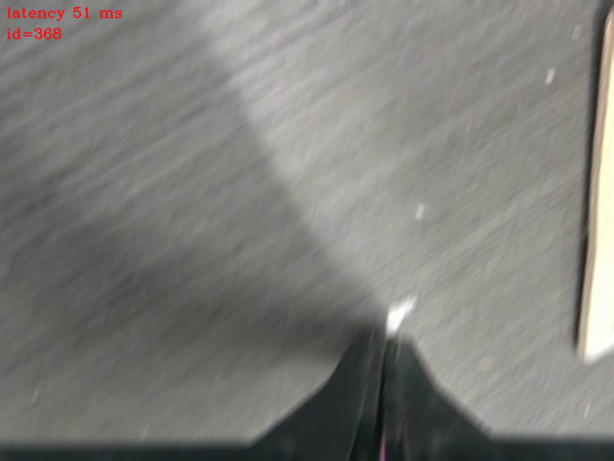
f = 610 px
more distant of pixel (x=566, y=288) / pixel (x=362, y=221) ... pixel (x=566, y=288)
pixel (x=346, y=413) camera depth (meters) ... 0.092
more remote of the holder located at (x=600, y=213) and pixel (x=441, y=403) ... holder located at (x=600, y=213)
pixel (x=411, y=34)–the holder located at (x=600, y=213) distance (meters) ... 0.077
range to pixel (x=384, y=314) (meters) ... 0.147
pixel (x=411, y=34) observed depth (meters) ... 0.125
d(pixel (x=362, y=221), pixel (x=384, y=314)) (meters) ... 0.026
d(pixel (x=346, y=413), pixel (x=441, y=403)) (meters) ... 0.015
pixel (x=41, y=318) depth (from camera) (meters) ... 0.118
